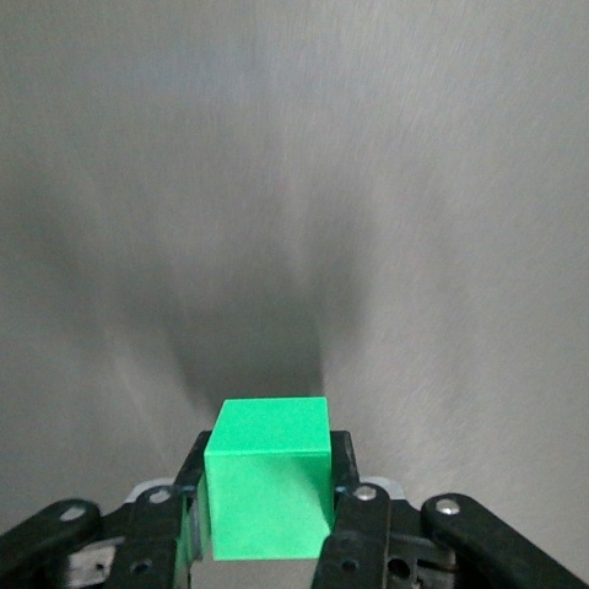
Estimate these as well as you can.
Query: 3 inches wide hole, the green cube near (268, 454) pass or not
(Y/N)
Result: Y
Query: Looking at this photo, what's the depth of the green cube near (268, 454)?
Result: About 13.1 centimeters
